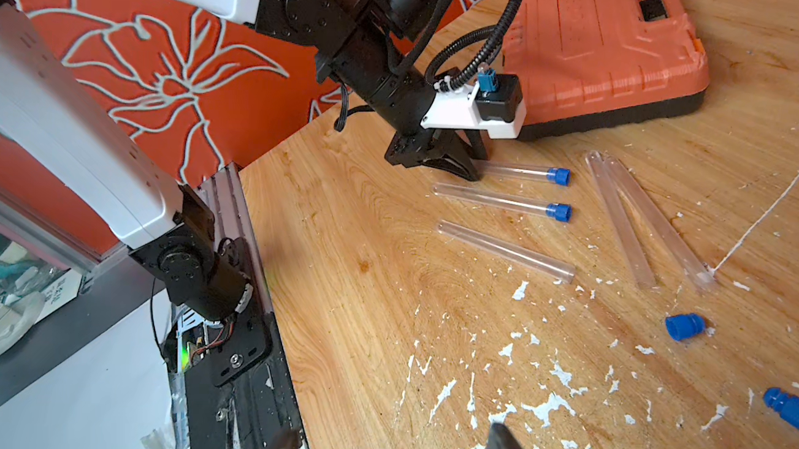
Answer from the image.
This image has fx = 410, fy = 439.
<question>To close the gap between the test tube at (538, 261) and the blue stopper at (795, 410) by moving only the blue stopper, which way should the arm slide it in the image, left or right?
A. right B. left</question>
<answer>B.</answer>
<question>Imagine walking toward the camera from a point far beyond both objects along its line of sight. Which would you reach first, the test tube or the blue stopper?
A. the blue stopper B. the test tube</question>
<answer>B.</answer>
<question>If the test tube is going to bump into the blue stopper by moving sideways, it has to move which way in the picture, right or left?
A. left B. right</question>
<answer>B.</answer>
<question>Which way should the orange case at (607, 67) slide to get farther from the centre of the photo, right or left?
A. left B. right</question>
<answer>B.</answer>
